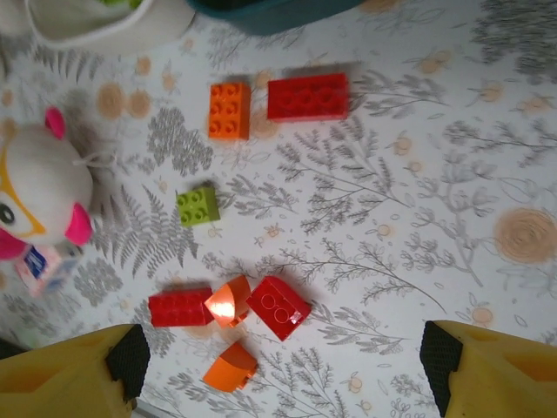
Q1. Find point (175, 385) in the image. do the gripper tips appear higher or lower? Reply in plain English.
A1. The gripper tips are higher in the image.

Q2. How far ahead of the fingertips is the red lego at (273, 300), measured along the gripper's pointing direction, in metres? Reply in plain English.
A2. Projected onto the approach axis, the distance from the fingertips to the red lego at (273, 300) comes to 0.157m.

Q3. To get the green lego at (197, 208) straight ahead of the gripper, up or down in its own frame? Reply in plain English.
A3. For pointing at the green lego at (197, 208), the required vertical shift in the gripper frame is down.

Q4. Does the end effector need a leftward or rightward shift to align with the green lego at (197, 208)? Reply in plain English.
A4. Compared with the jaws, the green lego at (197, 208) is off to the left.

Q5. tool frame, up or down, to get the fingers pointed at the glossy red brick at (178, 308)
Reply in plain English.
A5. To aim directly at the glossy red brick at (178, 308), the end effector must shift, in its own frame, down.

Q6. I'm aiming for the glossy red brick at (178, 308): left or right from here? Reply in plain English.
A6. To grasp the glossy red brick at (178, 308), the jaws have to slide left.

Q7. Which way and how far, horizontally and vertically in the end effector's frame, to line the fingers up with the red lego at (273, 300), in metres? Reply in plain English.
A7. In the tool frame, pointing the fingers straight at the red lego at (273, 300) calls for a shift of 0.006m left and 0.119m down.

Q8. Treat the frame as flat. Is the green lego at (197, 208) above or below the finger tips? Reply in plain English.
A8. The green lego at (197, 208) appears above the finger tips in the frame.

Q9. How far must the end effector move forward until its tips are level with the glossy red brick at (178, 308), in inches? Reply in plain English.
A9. The forward distance from the fingertips along the tool axis to the glossy red brick at (178, 308) is 7.3in.

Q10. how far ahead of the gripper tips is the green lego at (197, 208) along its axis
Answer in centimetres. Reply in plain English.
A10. Along the tool axis, the green lego at (197, 208) sits beyond the tool tip by 21.4cm.

